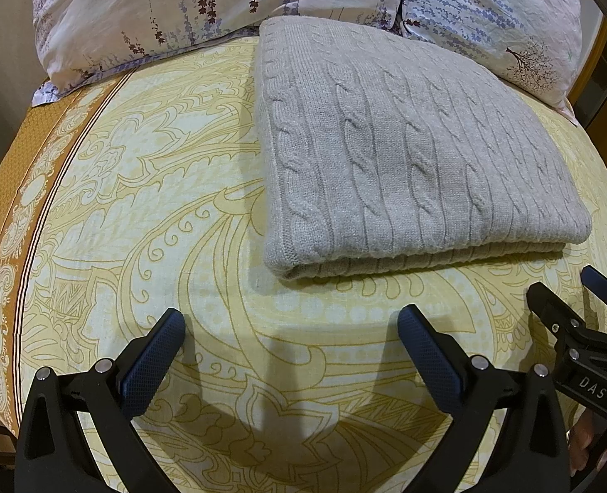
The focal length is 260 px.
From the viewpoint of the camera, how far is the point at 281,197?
0.088 metres

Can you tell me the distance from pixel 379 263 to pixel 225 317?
0.070m

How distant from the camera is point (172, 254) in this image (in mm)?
115

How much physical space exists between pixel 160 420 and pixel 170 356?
38 mm

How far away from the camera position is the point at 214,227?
0.396ft

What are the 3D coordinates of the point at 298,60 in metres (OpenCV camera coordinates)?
(-0.001, -0.097, 0.107)

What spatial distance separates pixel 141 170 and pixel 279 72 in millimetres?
107

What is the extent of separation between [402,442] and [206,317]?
0.107 metres

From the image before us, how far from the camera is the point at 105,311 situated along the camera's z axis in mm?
101

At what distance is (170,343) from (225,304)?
1.20 inches

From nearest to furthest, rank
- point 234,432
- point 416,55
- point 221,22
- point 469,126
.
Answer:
point 234,432
point 469,126
point 416,55
point 221,22

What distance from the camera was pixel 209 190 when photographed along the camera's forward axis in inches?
5.09

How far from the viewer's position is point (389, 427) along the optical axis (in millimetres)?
87

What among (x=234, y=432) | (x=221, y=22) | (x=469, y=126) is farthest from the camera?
(x=221, y=22)

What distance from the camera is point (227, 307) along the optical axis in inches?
4.18

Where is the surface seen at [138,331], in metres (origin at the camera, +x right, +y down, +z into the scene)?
(-0.078, 0.041, 0.098)

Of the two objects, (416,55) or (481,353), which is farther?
(416,55)

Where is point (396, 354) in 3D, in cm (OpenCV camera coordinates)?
(4.1, 4.8, 10.0)

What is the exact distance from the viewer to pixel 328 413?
9.0 centimetres

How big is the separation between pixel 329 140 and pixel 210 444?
13.8 centimetres

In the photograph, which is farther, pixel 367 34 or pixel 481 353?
pixel 367 34

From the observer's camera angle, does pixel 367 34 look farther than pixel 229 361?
Yes

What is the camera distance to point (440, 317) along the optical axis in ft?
0.346
